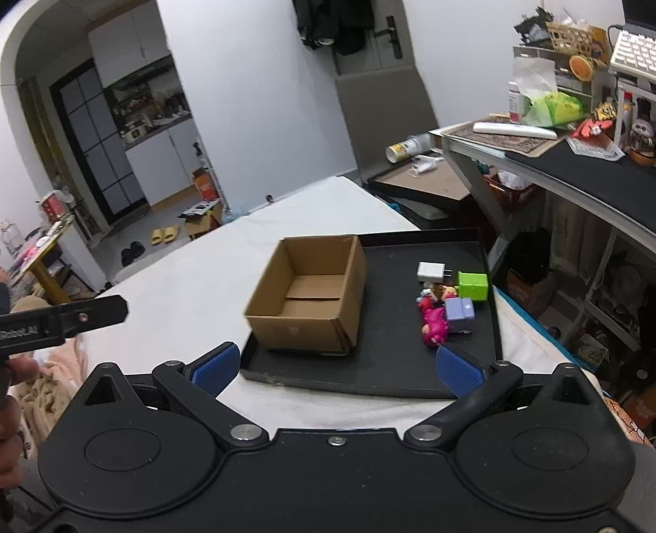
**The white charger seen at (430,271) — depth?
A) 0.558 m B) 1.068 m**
A

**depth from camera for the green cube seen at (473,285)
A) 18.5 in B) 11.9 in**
A

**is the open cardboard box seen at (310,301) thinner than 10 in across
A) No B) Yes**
B

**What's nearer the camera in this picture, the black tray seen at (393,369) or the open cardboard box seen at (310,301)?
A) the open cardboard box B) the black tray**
B

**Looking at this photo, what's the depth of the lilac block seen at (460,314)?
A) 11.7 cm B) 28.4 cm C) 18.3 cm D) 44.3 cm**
D

